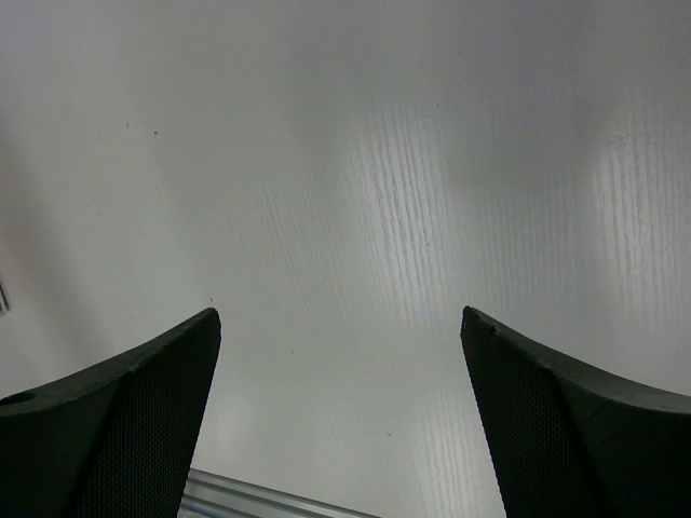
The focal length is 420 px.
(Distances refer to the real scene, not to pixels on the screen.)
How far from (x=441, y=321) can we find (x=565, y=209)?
0.097 meters

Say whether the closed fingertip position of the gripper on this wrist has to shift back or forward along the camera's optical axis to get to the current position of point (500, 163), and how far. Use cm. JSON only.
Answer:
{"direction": "forward", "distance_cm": 6.9}

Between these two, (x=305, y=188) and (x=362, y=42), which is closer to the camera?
(x=362, y=42)

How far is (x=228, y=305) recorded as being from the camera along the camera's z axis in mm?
344

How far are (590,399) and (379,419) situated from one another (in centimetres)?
26.2

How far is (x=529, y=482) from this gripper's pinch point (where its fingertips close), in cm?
7.6

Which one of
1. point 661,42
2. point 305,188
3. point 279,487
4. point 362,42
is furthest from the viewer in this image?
point 279,487

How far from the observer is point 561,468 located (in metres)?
0.081

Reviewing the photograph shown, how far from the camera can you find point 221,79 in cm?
27.2

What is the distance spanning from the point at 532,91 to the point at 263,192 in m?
0.173

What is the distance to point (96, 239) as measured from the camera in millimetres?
390

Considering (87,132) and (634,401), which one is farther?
(87,132)

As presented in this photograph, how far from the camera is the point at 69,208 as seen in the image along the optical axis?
1.287ft

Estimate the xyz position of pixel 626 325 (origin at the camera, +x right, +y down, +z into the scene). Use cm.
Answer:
(14.8, 3.4, 21.8)

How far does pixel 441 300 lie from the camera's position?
26.0 cm

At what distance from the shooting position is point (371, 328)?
28.9 cm

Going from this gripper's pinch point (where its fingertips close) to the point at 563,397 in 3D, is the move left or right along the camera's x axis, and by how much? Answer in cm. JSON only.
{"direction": "right", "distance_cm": 4.4}

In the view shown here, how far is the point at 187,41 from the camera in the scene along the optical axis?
27.3cm

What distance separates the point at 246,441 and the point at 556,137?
0.362 metres

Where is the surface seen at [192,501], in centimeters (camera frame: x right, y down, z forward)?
(-17.5, 28.0, 48.3)

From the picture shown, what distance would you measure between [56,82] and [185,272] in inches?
7.31

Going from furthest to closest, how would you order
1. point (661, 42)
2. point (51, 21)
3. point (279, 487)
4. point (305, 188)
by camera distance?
1. point (279, 487)
2. point (51, 21)
3. point (305, 188)
4. point (661, 42)

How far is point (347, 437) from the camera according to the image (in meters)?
0.338

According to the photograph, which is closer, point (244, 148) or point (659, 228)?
point (659, 228)

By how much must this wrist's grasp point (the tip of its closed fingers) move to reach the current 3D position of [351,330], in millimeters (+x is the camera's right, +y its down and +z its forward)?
(7, 29, 149)

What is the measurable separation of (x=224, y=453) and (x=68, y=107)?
0.349 meters

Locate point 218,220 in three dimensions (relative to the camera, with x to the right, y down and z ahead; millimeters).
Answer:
(-94, -29, 315)
